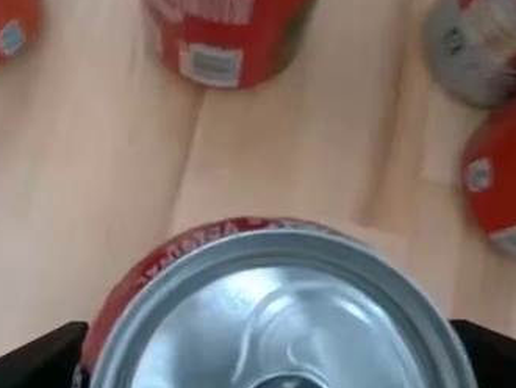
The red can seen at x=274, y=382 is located 0.027 m from the end effector's fingertips.
